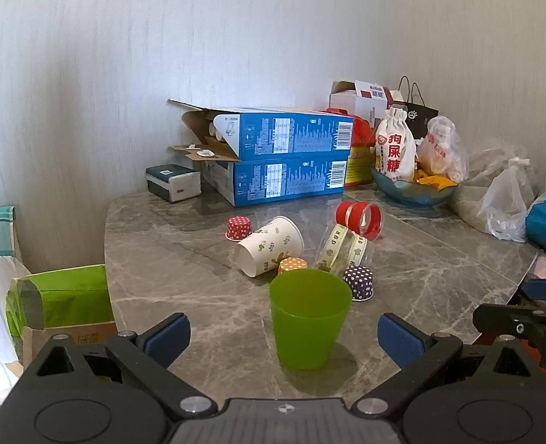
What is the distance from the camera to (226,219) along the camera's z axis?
23.24 inches

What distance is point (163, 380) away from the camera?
6.4 centimetres

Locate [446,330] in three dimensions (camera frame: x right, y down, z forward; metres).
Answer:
(0.218, 0.132, 0.311)

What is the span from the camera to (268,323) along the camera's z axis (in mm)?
329

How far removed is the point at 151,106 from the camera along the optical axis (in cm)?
69.3

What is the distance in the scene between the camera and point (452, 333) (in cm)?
30.6

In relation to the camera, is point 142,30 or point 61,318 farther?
point 142,30

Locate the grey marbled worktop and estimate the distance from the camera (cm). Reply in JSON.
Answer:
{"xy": [187, 275], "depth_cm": 41.0}

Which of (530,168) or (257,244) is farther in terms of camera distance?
(530,168)

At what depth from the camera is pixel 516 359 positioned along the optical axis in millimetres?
62

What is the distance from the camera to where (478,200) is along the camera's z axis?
0.610 metres

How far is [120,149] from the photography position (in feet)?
2.258

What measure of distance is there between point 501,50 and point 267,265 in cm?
107.7

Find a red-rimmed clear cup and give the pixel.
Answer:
(360, 216)

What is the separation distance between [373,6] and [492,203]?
0.869 meters

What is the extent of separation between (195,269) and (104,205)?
45.6 cm

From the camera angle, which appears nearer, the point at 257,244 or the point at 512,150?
the point at 257,244

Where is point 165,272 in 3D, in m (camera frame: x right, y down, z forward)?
(-0.157, 0.071, 0.414)

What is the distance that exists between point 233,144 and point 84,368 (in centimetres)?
55.5
